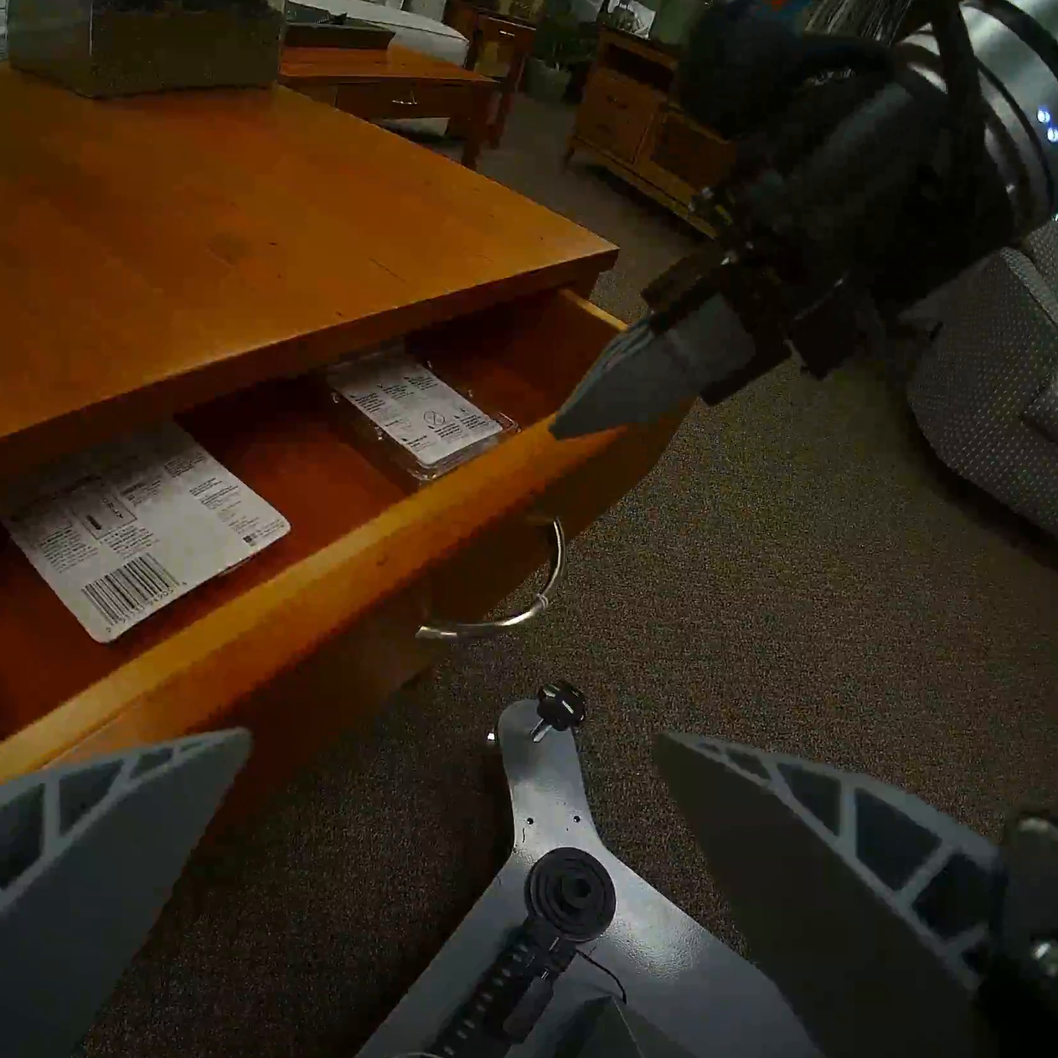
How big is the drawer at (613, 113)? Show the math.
Real span ≈ 34.4 cm
Opposite edges: (598, 146), (631, 79)
Span in pixels = √((631 − 598)² + (146 − 79)²) = 75 px
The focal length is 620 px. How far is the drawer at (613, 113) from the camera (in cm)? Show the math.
Distance = focal length × real span ÷ span in pixels = 620 × 34.4 ÷ 75 = 284.4 cm
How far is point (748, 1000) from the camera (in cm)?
60.4
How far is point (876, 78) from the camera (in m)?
0.149
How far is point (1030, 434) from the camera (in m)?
1.461
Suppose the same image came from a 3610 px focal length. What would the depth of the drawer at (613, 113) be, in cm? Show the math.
Distance = focal length × real span ÷ span in pixels = 3610 × 34.4 ÷ 75 = 1655.8 cm
